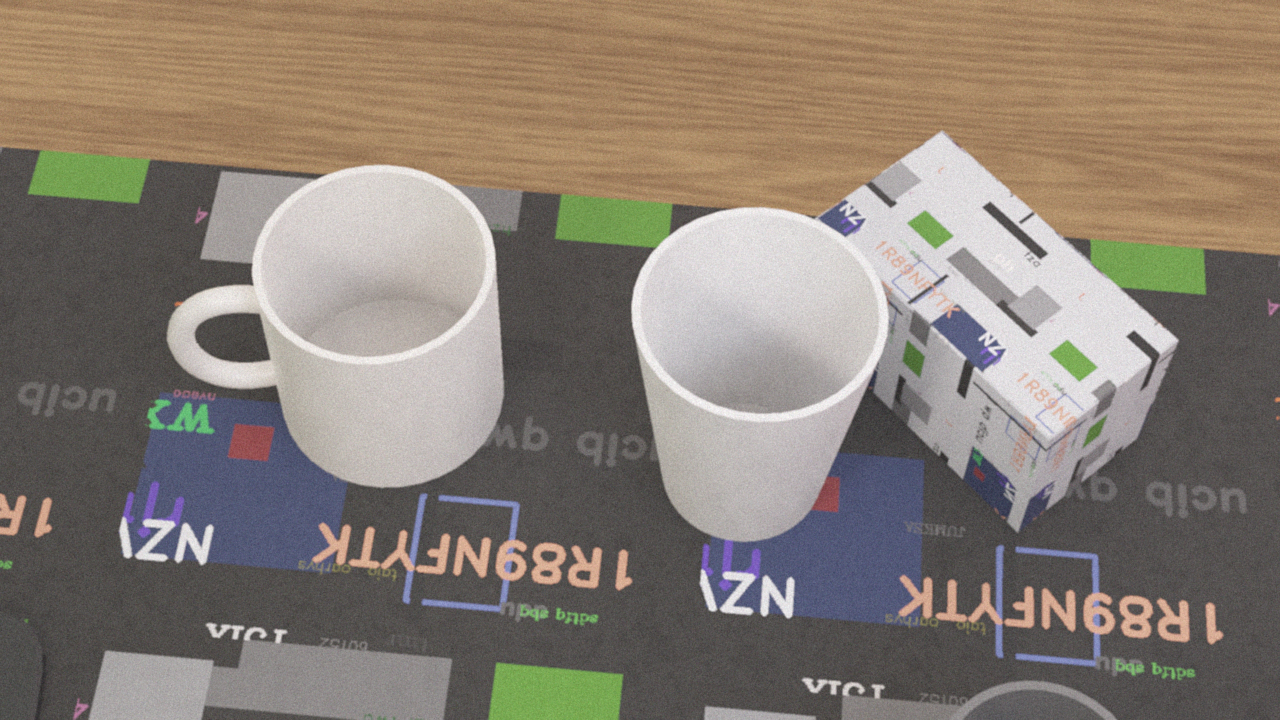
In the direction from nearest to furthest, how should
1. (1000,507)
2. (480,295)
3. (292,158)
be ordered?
1. (480,295)
2. (1000,507)
3. (292,158)

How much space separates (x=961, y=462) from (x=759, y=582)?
3.65 inches

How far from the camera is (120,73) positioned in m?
2.10

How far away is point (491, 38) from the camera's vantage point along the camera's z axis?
2.13 m

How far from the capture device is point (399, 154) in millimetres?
2055

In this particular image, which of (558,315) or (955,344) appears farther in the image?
(558,315)

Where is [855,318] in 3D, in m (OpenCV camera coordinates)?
(0.078, -0.015, 0.801)

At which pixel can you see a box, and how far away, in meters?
[999, 332], 0.818 meters

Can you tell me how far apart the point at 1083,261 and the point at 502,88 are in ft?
4.32

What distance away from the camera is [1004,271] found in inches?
32.80

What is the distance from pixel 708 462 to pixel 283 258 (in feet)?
0.60

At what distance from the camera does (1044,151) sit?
206.9 centimetres

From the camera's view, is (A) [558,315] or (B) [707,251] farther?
(A) [558,315]

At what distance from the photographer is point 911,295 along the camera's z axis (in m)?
0.83

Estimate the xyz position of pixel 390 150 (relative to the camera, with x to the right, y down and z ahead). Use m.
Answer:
(-0.232, -0.194, 2.057)

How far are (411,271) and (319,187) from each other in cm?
7.1

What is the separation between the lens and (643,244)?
0.93 m

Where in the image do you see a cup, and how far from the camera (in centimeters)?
(754, 351), 85.5 centimeters

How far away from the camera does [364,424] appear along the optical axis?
32.35 inches
